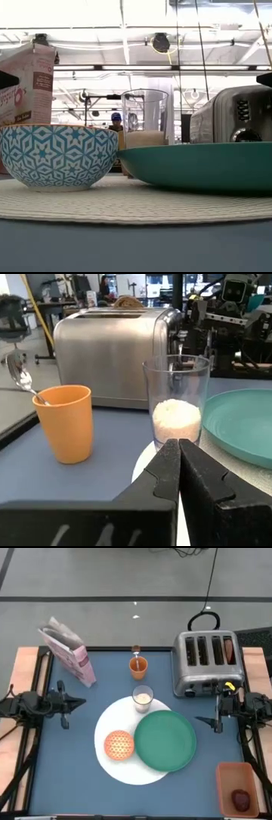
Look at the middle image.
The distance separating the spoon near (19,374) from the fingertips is 12.2 in.
